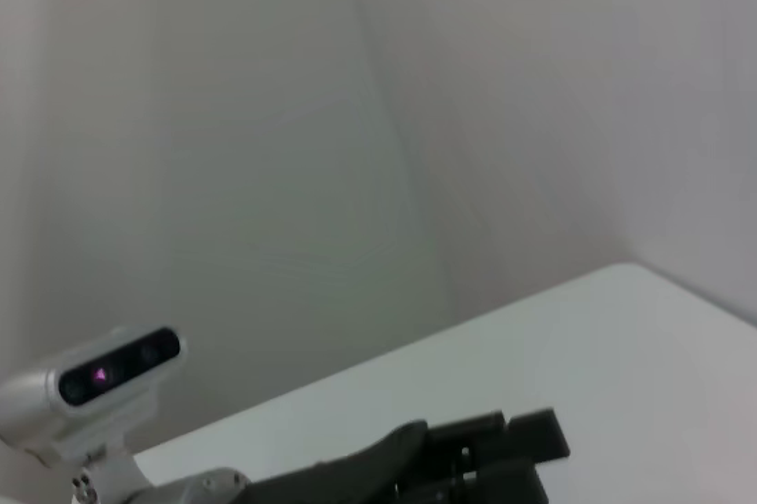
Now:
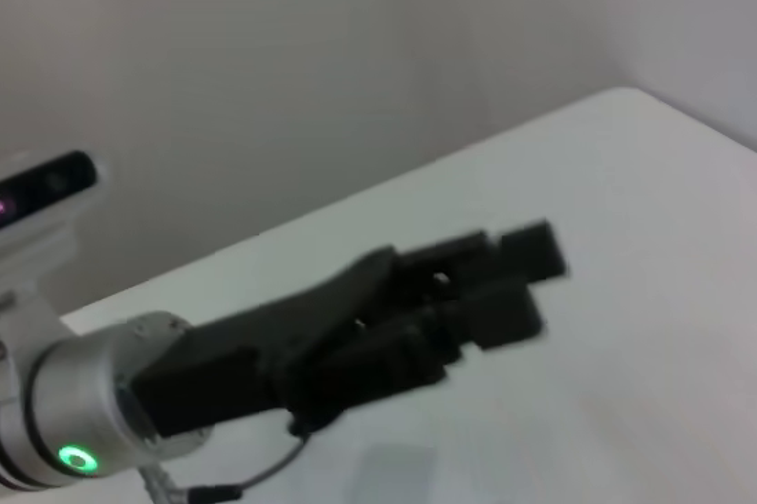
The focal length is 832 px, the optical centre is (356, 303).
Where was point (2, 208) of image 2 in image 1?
[105, 376]
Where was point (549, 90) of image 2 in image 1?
[562, 269]
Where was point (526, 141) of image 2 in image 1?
[541, 315]
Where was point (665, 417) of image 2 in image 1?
out of view
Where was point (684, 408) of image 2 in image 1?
out of view
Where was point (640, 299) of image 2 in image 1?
[647, 466]
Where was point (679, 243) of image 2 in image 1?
[682, 415]
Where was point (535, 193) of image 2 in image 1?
[551, 364]
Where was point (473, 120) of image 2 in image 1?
[493, 292]
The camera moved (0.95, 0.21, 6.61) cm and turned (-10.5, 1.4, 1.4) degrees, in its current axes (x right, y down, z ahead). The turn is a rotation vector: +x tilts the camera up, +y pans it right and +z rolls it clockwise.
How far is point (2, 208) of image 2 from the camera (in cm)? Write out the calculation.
Match in image 1: (105, 376)
Lens distortion: small
With the camera's turn undone = (105, 376) rotated by (10.5, -1.4, -1.4) degrees = (83, 230)
Shift in x = 83 - 2 = 81 px
Pixels from centre = 83 - 356 = -273 px
Depth = (focal length × move right - pixels from centre × move ahead) / shift = (832 × 0.95 - (-273) × 6.61) / 81 = (790.4 - (-1804.53)) / 81 = 2594.93 / 81 = 32.0 cm
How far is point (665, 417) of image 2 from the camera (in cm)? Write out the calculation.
Match in image 1: out of view, so can't triangulate
Depth by eye ≈ 43.3 cm
